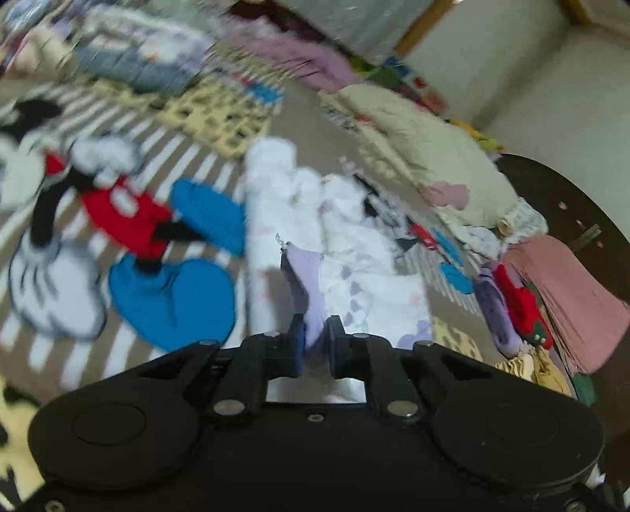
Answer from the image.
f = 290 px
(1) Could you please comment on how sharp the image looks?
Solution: The image looks rather soft and slightly blurry, especially in the background.
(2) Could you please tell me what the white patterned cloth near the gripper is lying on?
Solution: It is lying on a bed covered with a cartoon-print blanket.
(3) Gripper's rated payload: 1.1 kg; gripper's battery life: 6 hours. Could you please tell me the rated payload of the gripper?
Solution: The gripper's rated payload is 1.1 kg.
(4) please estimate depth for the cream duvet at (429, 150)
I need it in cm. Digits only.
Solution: 88.9
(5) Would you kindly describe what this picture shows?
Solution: A black two-jaw gripper is held over a bed with a striped cartoon-character blanket, with white and lilac cloth at its jaws and piles of clothes and fabric around the bed.
